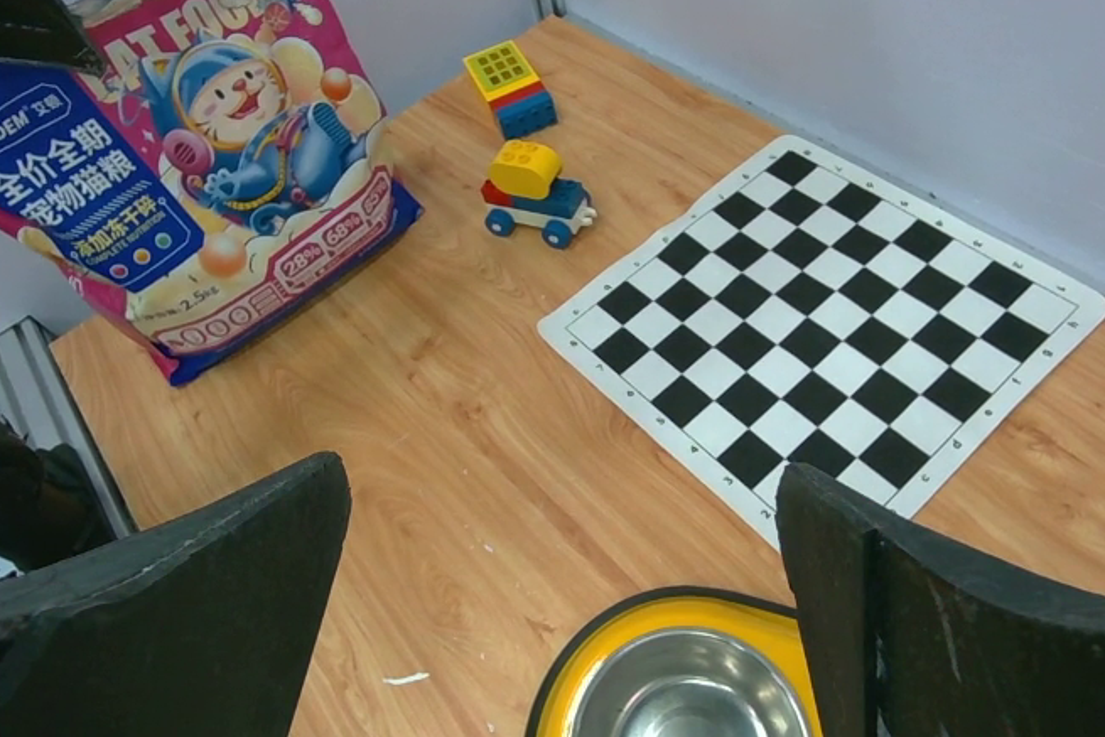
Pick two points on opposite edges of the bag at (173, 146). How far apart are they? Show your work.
Actual span ≈ 29.6 cm
Endpoints: (27, 247), (341, 30)
Span in pixels = √((341 − 27)² + (247 − 30)²) = 382 px
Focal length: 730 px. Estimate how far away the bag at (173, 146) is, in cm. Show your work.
Depth = focal length × actual span / span in pixels = 730 × 29.6 / 382 = 56.6 cm
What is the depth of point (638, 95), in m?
0.811
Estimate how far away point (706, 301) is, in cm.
63.8
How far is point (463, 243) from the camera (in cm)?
73.2
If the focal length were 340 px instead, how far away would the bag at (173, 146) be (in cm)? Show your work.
Depth = focal length × actual span / span in pixels = 340 × 29.6 / 382 = 26.3 cm
